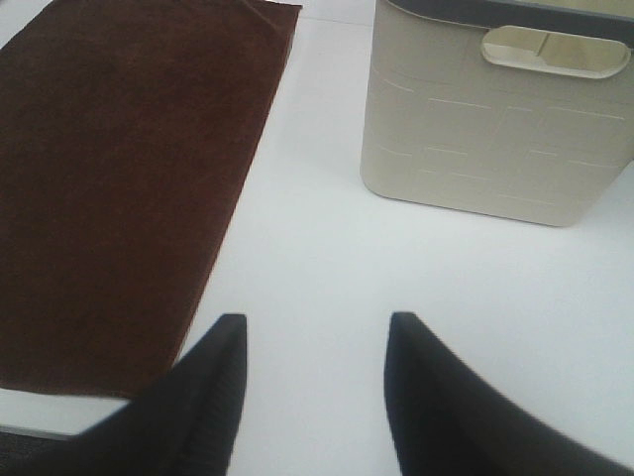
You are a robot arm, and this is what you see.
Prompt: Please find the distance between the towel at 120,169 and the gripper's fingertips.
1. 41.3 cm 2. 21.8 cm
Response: 1

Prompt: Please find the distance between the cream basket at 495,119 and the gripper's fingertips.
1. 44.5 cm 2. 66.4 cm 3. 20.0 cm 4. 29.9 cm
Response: 4

